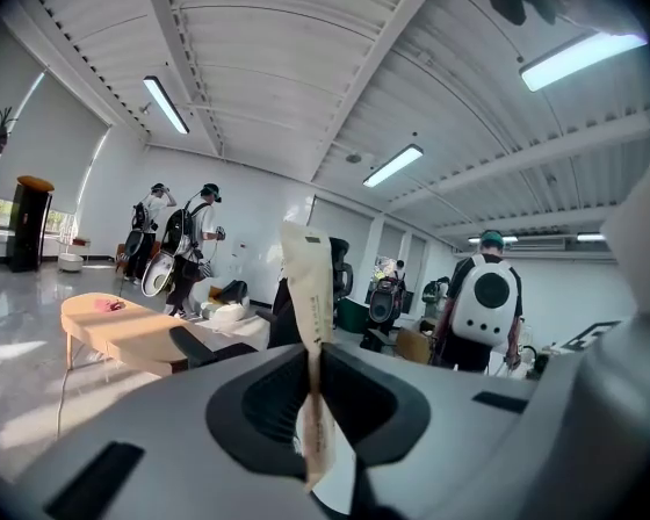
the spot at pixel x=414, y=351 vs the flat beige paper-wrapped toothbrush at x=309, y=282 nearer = flat beige paper-wrapped toothbrush at x=309, y=282
